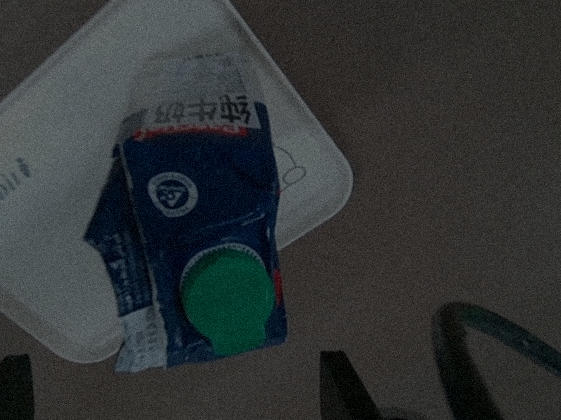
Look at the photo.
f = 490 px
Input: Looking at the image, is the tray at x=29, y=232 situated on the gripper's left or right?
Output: Left.
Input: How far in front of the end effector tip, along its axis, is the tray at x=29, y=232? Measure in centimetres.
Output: 23 centimetres.
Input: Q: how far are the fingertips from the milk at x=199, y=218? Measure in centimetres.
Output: 5 centimetres.
